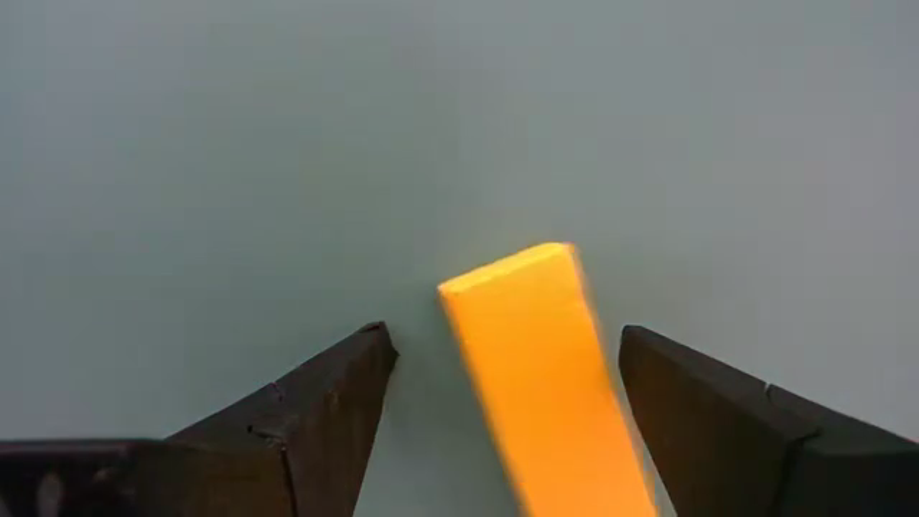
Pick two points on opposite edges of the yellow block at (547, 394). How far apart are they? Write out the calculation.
Physical size ~ 2.7 cm
Edges: (487, 414), (607, 376)
Size in pixels = sqrt((607 - 487)**2 + (414 - 376)**2) = 126 px
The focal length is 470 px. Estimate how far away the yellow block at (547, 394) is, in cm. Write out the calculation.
Distance = focal length * physical size / size in pixels = 470 * 2.7 / 126 = 10.1 cm
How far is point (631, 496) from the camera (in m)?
0.102
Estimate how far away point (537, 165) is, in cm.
10.8
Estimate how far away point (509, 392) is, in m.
0.094
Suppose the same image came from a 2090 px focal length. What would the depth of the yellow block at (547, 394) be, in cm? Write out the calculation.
Distance = focal length * physical size / size in pixels = 2090 * 2.7 / 126 = 44.8 cm
